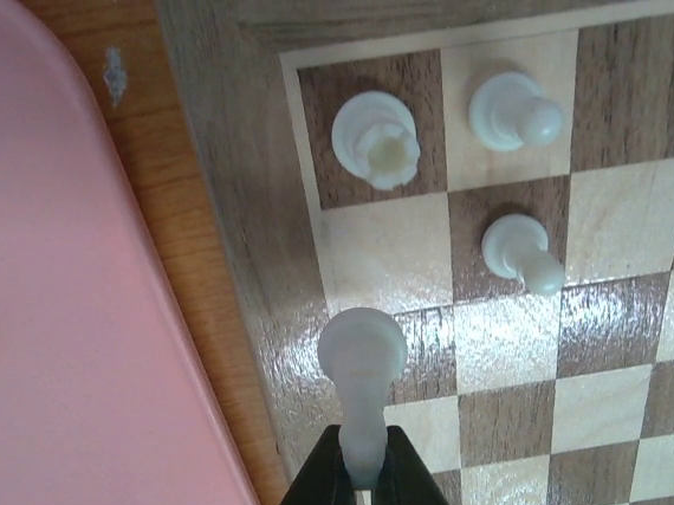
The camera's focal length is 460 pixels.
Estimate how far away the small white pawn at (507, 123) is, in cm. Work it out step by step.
True span ~ 1.6 cm
Edges: (485, 146), (541, 88)
Span in pixels = sqrt((541 - 485)**2 + (146 - 88)**2) = 81 px
Distance from the camera = focal length * true span / span in pixels = 460 * 1.6 / 81 = 9.1 cm
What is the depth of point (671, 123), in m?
0.106
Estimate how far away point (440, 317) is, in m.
0.124
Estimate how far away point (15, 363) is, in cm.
14.3
